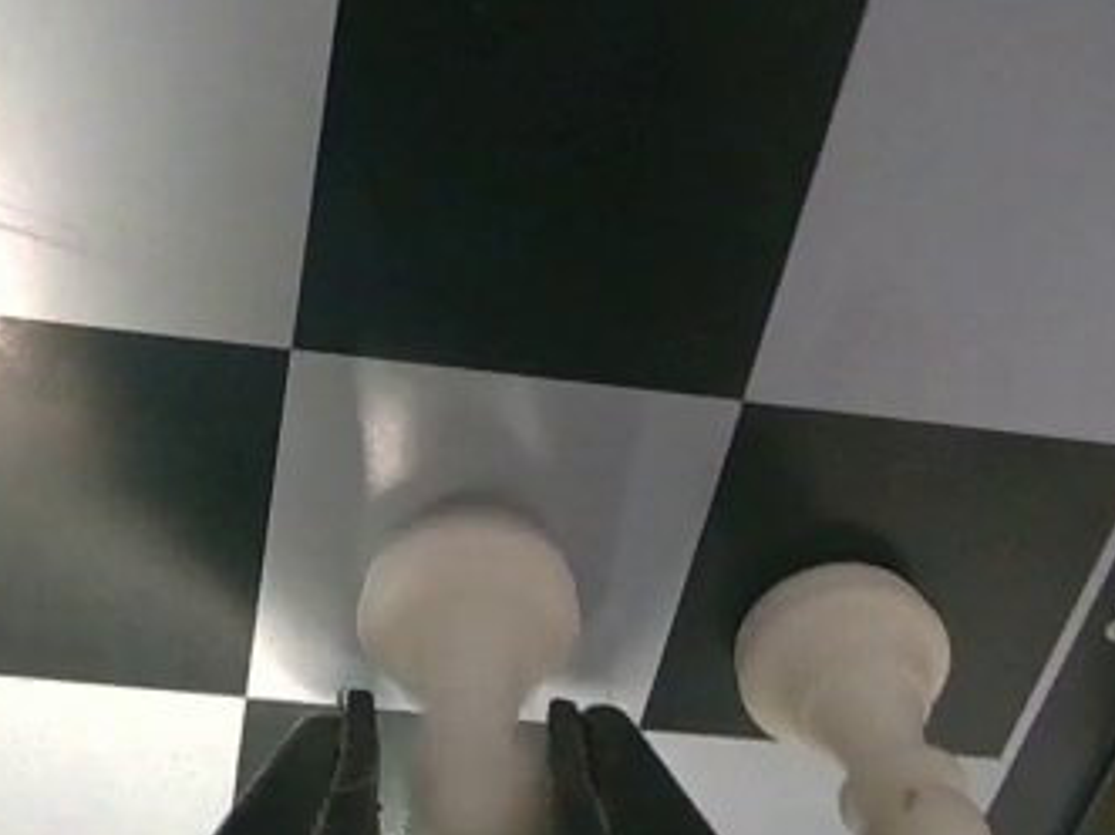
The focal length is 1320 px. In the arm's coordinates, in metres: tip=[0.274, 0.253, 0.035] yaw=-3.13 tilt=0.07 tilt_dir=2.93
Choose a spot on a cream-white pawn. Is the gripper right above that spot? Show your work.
Cream-white pawn: at (473, 611)
Spot straight below the gripper: (454, 690)
Offset right in the picture ≈ 0.001 m
Offset up in the picture ≈ 0.014 m
Picture right, in the arm's axes = (cos(yaw), sin(yaw)) = (cos(-3.13), sin(-3.13)) = (-1.000, -0.012)
Picture up, in the arm's axes = (-sin(yaw), cos(yaw)) = (0.012, -1.000)
Move = offset right * picture right + offset up * picture up = 0.001 * (-1.000, -0.012) + 0.014 * (0.012, -1.000) = (-0.001, -0.014) m
Goal = tip + move = (0.274, 0.253) + (-0.001, -0.014) = (0.273, 0.239) m
Length of the move = sqrt((-0.001)^2 + (-0.014)^2) = 0.014 m
Lined up (within 0.02 m)? 0.014 < 0.02, so yes
